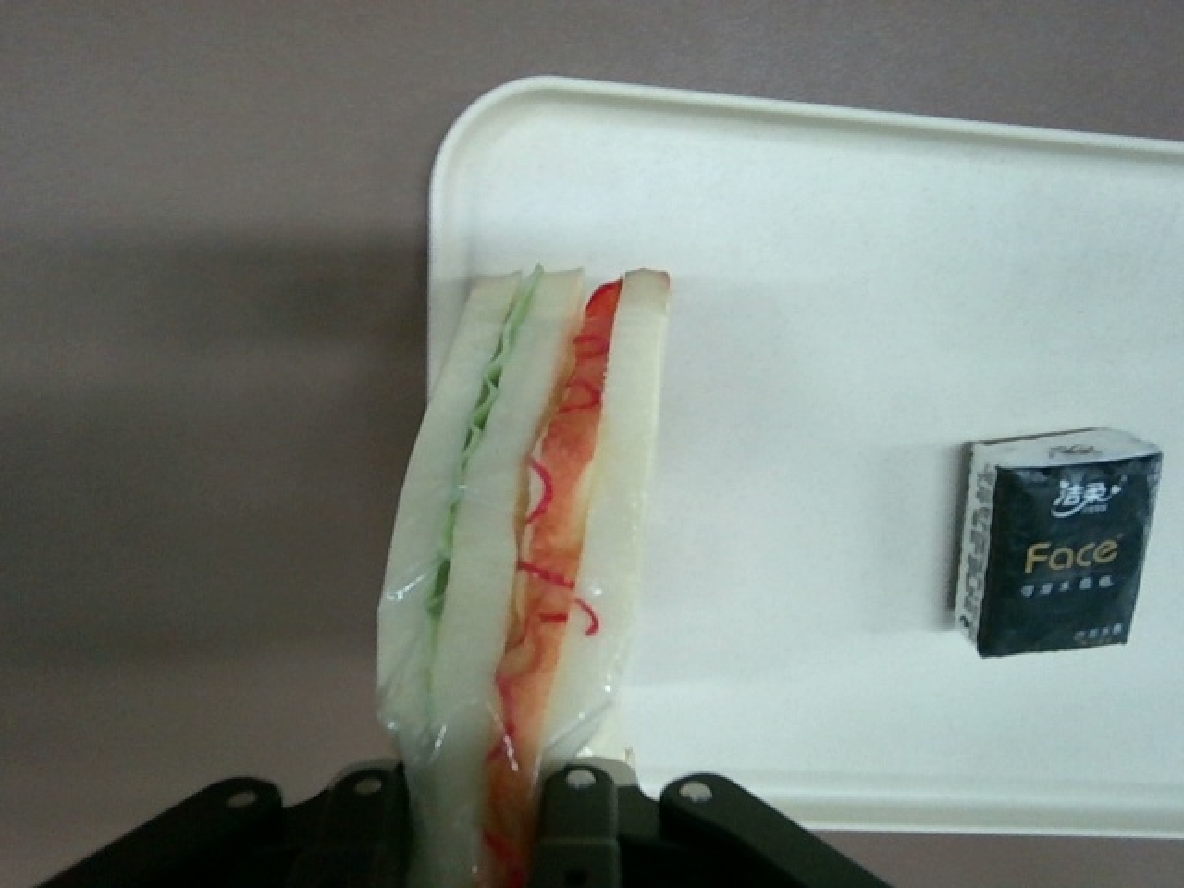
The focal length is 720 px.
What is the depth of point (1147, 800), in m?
0.309
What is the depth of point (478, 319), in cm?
17.5
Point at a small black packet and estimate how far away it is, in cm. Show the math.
Pixel: (1062, 544)
Opposite edges: (1046, 652), (1068, 431)
Apparent span = sqrt((1068 - 1046)**2 + (652 - 431)**2) = 222 px
Actual span ~ 7.8 cm
Distance from the camera = focal length * actual span / apparent span = 720 * 7.8 / 222 = 25.3 cm
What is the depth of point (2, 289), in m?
0.226
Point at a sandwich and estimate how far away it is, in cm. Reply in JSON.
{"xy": [528, 555], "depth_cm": 13.0}
